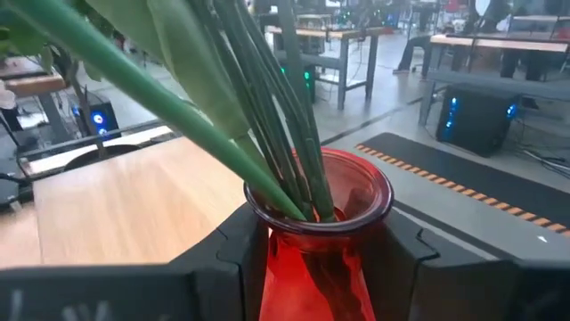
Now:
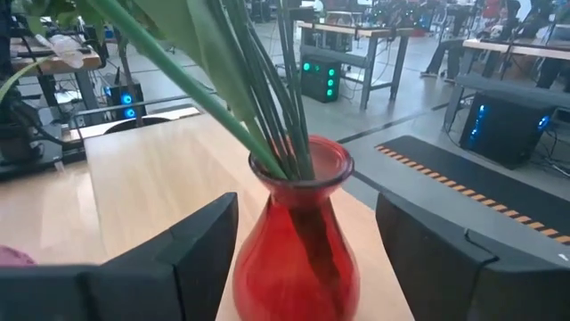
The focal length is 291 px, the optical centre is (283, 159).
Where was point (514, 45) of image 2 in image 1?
[477, 38]
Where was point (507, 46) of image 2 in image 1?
[471, 40]
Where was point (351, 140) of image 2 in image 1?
[332, 142]
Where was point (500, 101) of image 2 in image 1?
[469, 92]
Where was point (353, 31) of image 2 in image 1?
[324, 34]
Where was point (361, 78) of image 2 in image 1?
[336, 79]
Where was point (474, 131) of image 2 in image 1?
[448, 123]
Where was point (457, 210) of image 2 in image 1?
[440, 203]
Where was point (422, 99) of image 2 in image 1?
[396, 95]
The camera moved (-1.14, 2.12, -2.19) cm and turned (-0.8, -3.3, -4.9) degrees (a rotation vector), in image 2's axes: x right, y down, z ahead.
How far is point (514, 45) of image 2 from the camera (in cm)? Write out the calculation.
Match in image 1: (477, 38)
Lens distortion: small
With the camera's turn undone = (477, 38) rotated by (0.8, 3.3, 4.9) degrees = (514, 47)
Disparity in y = 47 - 45 = 2 px, too small to triangulate
Depth by eye ≈ 232.3 cm
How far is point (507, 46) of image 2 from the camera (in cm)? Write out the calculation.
Match in image 1: (471, 40)
Lens distortion: small
With the camera's turn undone = (471, 40) rotated by (0.8, 3.3, 4.9) degrees = (507, 48)
Disparity in y = 48 - 46 = 2 px, too small to triangulate
Depth by eye ≈ 233.1 cm
